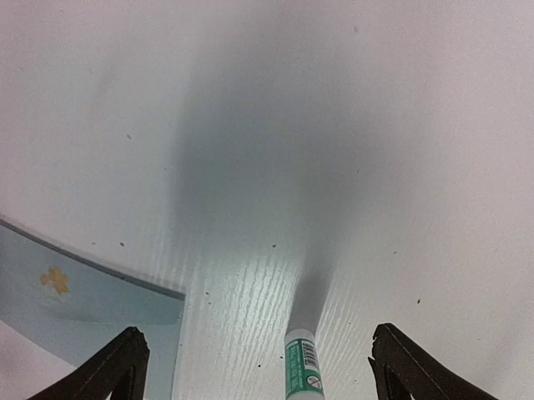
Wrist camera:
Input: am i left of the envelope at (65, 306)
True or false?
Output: false
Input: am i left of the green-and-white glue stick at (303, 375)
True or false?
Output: true
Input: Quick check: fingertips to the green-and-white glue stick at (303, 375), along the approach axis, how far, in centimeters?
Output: 1.3 cm
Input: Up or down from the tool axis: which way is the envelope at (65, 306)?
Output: down
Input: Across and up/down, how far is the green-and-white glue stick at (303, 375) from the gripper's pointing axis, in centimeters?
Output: 2.2 cm to the right, then 4.7 cm down
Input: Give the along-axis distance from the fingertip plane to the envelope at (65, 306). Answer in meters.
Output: 0.065 m
